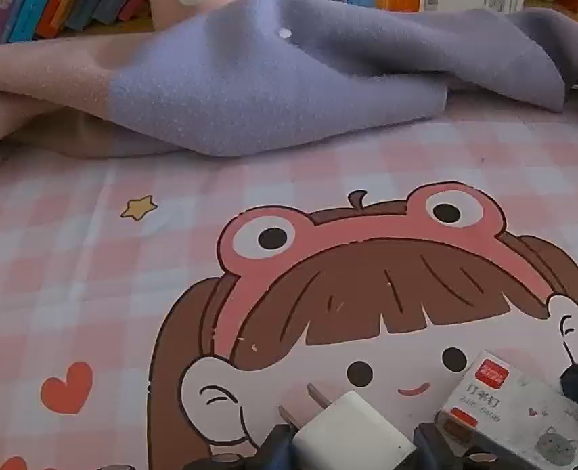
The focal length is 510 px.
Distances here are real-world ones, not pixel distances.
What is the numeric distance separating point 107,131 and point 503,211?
23.1 cm

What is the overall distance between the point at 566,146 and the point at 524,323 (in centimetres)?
15.4

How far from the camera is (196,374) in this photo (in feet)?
0.610

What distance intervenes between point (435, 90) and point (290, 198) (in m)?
0.121

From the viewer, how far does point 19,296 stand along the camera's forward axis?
0.226m

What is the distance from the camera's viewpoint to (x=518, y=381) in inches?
6.09

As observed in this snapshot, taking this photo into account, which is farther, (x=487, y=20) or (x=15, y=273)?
(x=487, y=20)

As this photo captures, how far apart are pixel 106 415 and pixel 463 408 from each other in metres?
0.131

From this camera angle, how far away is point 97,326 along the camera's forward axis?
0.682 feet

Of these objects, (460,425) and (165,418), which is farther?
(165,418)

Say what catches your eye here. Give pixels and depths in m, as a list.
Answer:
- pink cartoon mat (87,254): 0.242 m
- white plug charger (354,455): 0.123 m

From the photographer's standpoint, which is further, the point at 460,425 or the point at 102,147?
the point at 102,147

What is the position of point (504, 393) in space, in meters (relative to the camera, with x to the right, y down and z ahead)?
(0.072, 0.052, 0.152)

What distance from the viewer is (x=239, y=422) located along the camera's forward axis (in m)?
0.169

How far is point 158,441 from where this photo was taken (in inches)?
6.54

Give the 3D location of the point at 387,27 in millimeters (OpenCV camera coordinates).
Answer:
(55, -126, 282)

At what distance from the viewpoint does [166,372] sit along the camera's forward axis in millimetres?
188

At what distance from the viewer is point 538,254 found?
0.217 meters
